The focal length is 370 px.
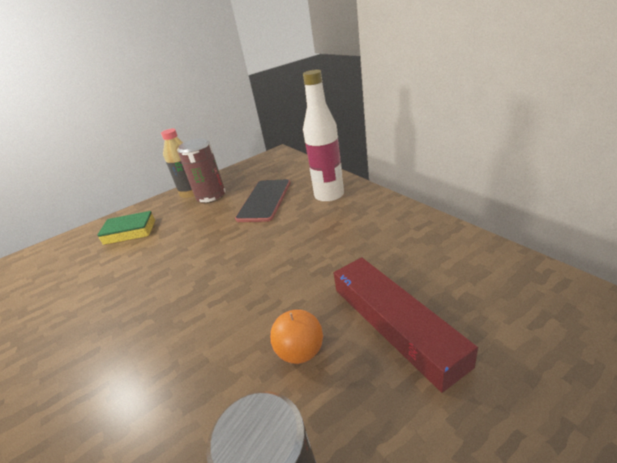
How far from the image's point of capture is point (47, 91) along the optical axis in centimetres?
79.2

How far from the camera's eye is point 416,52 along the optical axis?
903 millimetres

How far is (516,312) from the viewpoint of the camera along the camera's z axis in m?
0.437

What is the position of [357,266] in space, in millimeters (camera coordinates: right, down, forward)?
(66, 47, 495)

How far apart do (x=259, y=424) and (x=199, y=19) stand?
948 mm

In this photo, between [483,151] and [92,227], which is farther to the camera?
[483,151]

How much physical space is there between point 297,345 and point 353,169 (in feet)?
6.253

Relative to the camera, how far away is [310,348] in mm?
401

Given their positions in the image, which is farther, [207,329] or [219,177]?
[219,177]

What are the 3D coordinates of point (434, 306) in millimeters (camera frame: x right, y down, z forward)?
(159, 95, 464)

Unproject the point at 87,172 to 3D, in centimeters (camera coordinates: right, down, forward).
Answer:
(-53.1, -14.2, 89.3)

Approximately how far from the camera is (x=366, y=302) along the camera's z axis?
44.0 cm

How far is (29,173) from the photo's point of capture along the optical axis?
0.829 m

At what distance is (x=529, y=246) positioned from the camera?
87.8 centimetres

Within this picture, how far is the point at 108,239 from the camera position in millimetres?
712

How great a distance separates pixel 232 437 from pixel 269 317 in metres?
0.251

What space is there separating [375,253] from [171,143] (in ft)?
1.607

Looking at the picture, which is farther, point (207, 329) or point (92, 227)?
point (92, 227)

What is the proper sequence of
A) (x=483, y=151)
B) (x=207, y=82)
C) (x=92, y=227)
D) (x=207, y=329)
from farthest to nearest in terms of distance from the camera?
1. (x=207, y=82)
2. (x=483, y=151)
3. (x=92, y=227)
4. (x=207, y=329)

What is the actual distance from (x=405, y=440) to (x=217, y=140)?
908 mm

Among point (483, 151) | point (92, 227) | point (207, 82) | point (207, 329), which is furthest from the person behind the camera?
point (207, 82)

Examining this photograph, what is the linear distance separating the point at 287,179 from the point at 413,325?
489 mm

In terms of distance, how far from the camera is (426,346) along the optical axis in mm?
376
